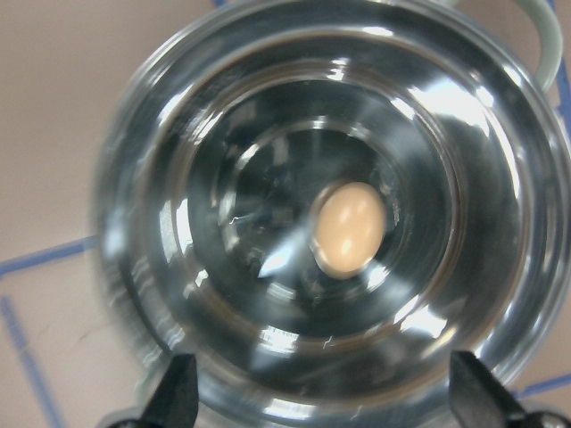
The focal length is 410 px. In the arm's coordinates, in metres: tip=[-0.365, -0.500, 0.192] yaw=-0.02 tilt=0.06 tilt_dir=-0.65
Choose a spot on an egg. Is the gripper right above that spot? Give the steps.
Egg: at (340, 235)
Where the gripper would land: (294, 261)
Gap right in the picture ~ 0.032 m
Gap up in the picture ~ 0.024 m
Picture right, in the arm's axes = (cos(yaw), sin(yaw)) = (cos(-0.02), sin(-0.02)) = (1.000, -0.020)
Picture up, in the arm's axes = (-sin(yaw), cos(yaw)) = (0.020, 1.000)
Move = gap right * picture right + gap up * picture up = 0.032 * (1.000, -0.020) + 0.024 * (0.020, 1.000) = (0.032, 0.023) m
Goal = tip + move = (-0.365, -0.500) + (0.032, 0.023) = (-0.333, -0.477) m
Distance to move = sqrt(0.032**2 + 0.023**2) = 0.039 m
Lined up (within 0.02 m)? 0.039 >= 0.02, so no
